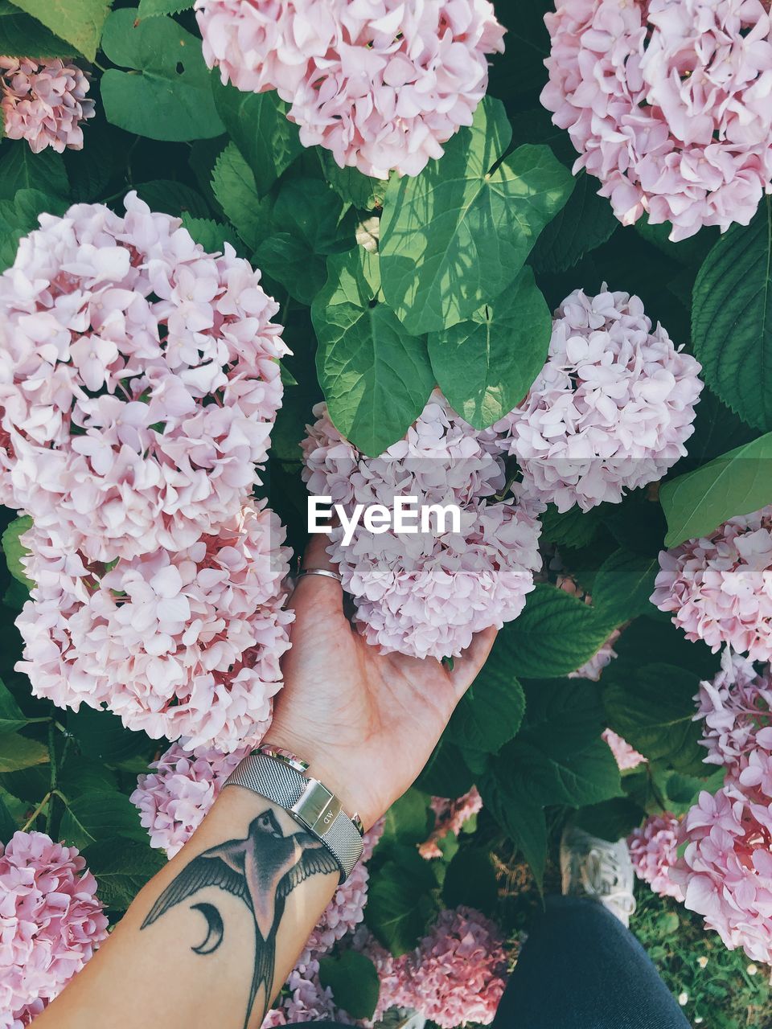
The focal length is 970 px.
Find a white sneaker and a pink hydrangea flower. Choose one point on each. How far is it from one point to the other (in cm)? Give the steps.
White sneaker: pixel (598, 871), depth ≈ 81.6 cm
Pink hydrangea flower: pixel (165, 631), depth ≈ 37.7 cm
Difference in the image plane ≈ 36.9 cm
Depth difference = 81.6 - 37.7 = 43.9 cm
Distance = sqrt(difference in the image plane^2 + depth difference^2) = sqrt(36.9^2 + 43.9^2) = 57.3 cm
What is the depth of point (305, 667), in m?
0.489
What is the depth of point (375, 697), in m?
0.529
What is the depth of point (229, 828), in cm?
46.0
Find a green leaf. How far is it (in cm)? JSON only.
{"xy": [466, 223], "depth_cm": 39.3}
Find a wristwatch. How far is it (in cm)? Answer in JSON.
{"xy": [301, 801], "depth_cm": 47.3}
